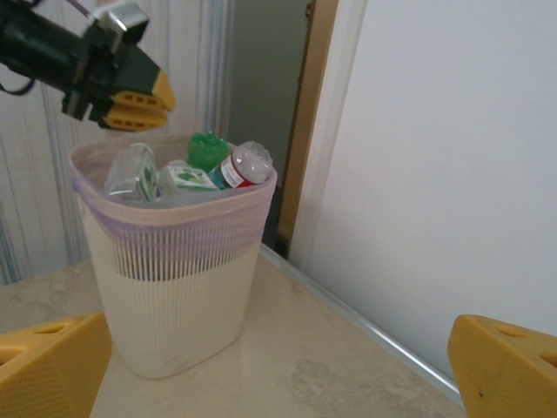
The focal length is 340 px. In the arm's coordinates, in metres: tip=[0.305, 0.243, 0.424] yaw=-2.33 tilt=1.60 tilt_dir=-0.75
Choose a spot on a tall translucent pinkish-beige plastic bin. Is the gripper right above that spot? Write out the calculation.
Tall translucent pinkish-beige plastic bin: pixel (173, 296)
Spot straight below the gripper: below the picture
Error right in the picture ≈ -0.106 m
Error up in the picture ≈ 0.283 m
Picture right, in the arm's axes = (cos(yaw), sin(yaw)) = (cos(-2.33), sin(-2.33)) = (-0.688, -0.725)
Picture up, in the arm's axes = (-sin(yaw), cos(yaw)) = (0.725, -0.688)
Move = error right × picture right + error up × picture up = -0.106 × (-0.688, -0.725) + 0.283 × (0.725, -0.688) = (0.278, -0.118) m
New position = tip + move = (0.305, 0.243) + (0.278, -0.118) = (0.583, 0.125) m
Distance to move = √(0.278² + (-0.118)²) = 0.302 m
Lined up (within 0.02 m)? 0.302 ≥ 0.02, so no
